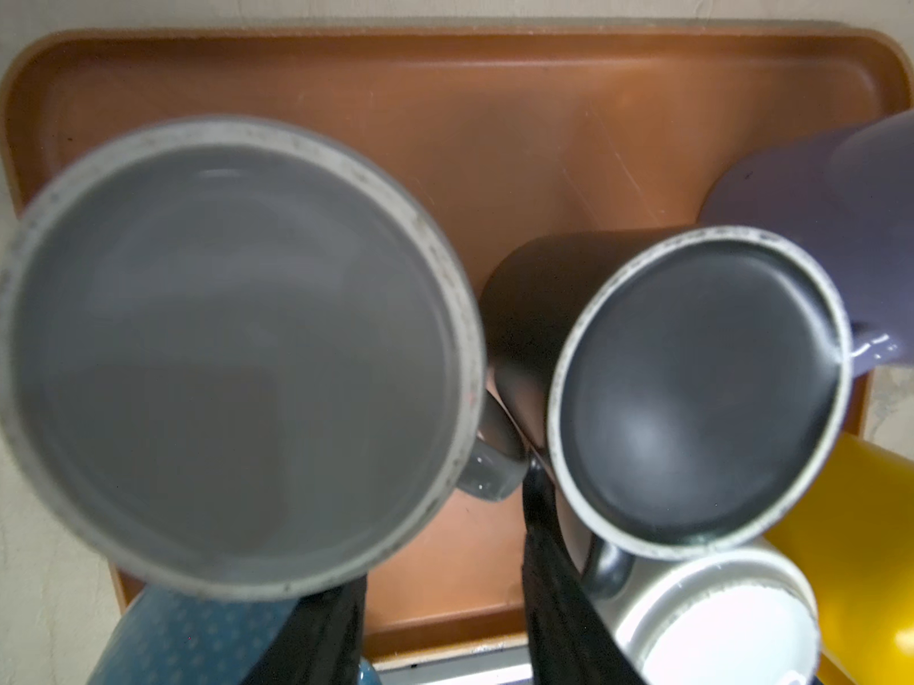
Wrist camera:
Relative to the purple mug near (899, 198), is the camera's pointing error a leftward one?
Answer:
Yes.
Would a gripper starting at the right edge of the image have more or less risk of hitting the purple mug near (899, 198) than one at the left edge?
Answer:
More.
